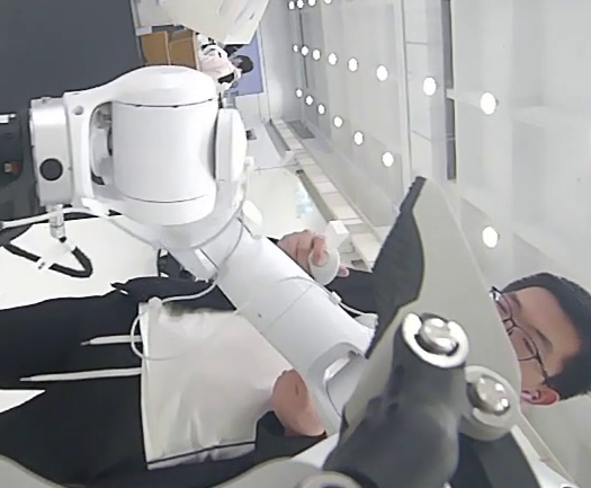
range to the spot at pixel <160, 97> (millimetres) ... 341
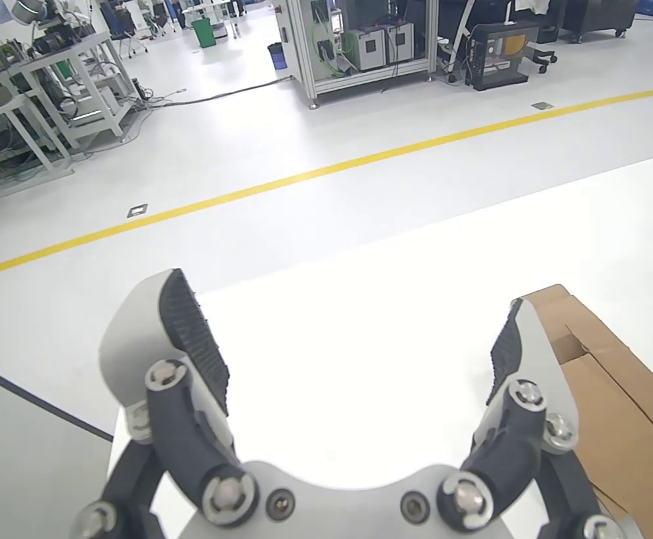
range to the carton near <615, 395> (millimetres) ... 235
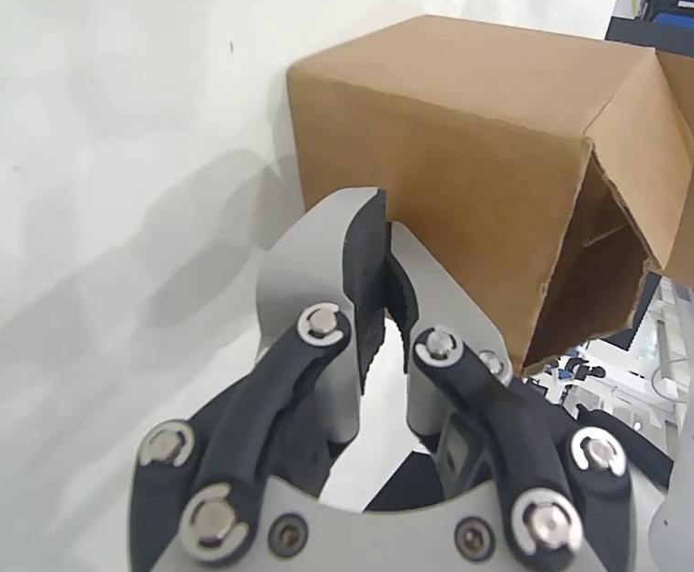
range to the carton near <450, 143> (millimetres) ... 99
